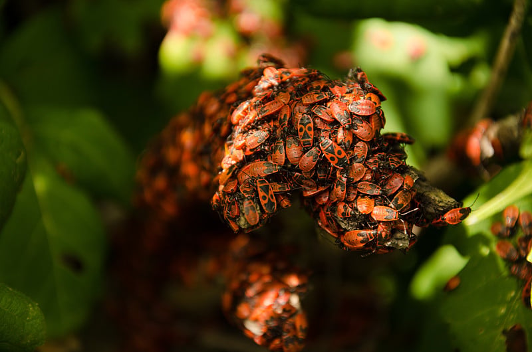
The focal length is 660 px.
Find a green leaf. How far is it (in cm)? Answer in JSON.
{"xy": [85, 149], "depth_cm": 21.3}
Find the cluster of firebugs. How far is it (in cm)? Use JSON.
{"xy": [282, 163], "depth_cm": 13.9}
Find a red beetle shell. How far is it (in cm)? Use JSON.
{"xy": [257, 170], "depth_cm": 13.9}
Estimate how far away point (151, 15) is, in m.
0.251
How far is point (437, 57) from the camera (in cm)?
21.4
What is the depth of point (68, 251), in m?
0.195
